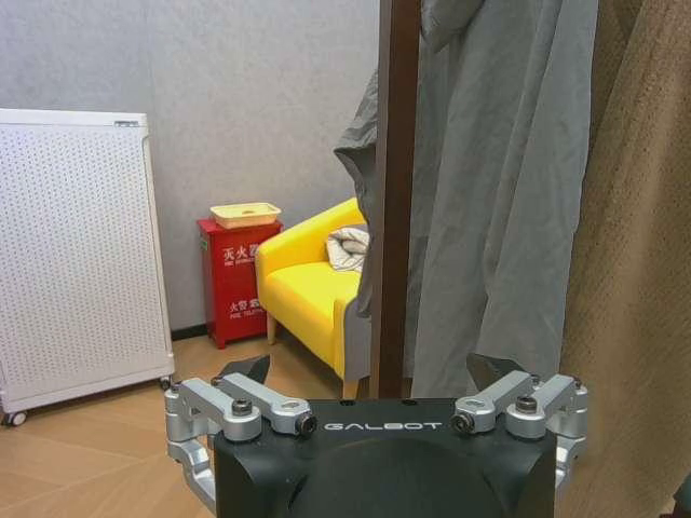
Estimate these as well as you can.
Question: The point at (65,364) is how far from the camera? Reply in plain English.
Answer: From the viewpoint of this photo, the point at (65,364) is 150.4 cm away.

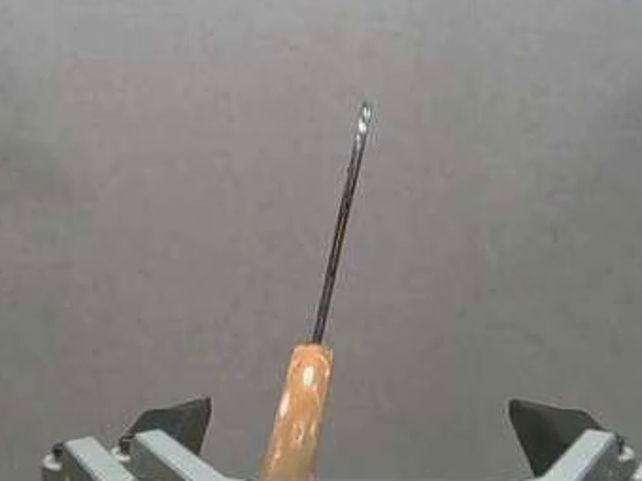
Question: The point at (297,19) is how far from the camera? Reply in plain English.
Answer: From the viewpoint of this photo, the point at (297,19) is 166.3 cm away.

